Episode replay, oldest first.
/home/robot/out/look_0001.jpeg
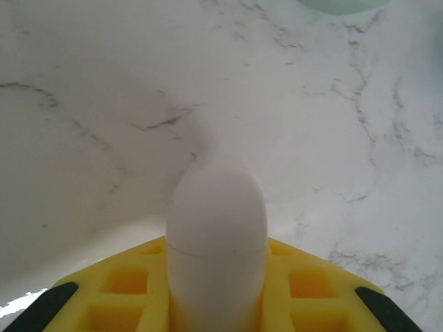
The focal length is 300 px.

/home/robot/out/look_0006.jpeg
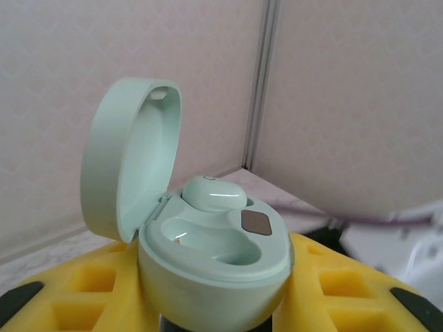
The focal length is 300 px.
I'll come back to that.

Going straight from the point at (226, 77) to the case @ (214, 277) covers 83.4 centimeters.
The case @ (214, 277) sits 5.8 centimeters from the camera.
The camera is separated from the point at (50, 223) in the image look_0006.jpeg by 64.4 centimeters.
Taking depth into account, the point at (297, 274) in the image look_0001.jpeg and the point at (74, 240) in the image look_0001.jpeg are 6.9 centimeters apart.
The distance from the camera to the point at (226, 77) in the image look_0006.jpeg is 84.4 centimeters.
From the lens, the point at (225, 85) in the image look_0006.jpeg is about 85.7 centimeters away.
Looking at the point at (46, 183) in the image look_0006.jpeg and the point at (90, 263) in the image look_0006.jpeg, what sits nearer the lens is the point at (90, 263) in the image look_0006.jpeg.
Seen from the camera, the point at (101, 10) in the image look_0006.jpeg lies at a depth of 53.4 centimeters.
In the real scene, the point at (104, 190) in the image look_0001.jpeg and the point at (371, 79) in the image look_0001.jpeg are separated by 14.4 centimeters, point to point.
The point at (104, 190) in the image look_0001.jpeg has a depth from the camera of 9.5 centimeters.
